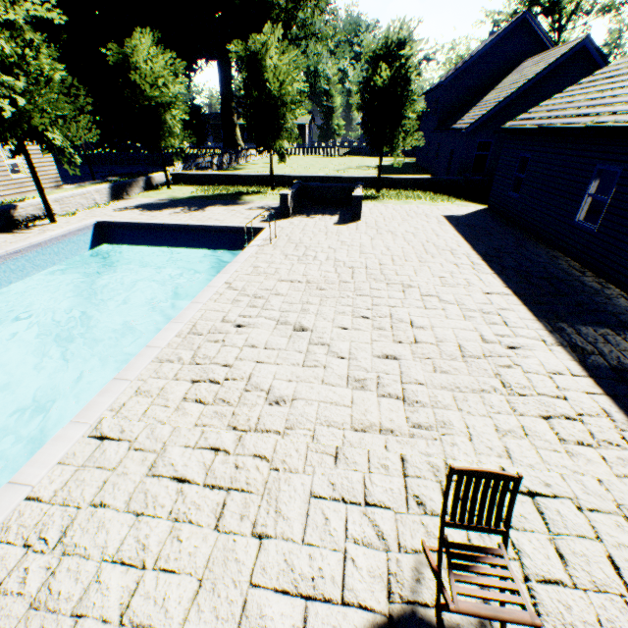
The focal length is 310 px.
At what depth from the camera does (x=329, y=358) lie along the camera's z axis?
5.33 meters

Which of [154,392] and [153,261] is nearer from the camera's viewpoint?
[154,392]

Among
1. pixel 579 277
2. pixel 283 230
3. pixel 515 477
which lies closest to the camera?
pixel 515 477

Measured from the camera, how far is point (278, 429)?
4066 millimetres

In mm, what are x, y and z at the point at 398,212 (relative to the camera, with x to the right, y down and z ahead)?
(4027, -4819, 14898)

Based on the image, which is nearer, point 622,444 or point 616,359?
point 622,444

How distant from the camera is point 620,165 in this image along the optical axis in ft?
25.8

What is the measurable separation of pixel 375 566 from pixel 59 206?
17950mm

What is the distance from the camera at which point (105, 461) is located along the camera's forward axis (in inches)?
144

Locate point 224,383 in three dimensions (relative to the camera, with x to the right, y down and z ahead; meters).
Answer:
(-1.37, 1.06, 4.80)

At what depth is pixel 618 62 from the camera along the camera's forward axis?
10.8 meters

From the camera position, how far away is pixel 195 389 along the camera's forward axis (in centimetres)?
470

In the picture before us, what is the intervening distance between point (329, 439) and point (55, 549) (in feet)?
9.34

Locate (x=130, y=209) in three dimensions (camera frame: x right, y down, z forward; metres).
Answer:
(-8.93, -5.10, 15.33)

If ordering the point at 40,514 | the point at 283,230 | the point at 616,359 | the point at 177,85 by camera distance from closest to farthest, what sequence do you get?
the point at 40,514, the point at 616,359, the point at 283,230, the point at 177,85

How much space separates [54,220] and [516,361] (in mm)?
16717

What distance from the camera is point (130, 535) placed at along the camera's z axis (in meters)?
3.00

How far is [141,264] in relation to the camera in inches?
557

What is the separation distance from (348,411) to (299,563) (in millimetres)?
1859

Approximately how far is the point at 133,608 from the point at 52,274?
12.8 meters

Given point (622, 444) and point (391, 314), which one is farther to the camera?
point (391, 314)

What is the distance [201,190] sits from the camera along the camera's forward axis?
19969mm

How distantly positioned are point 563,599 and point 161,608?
3.30 metres
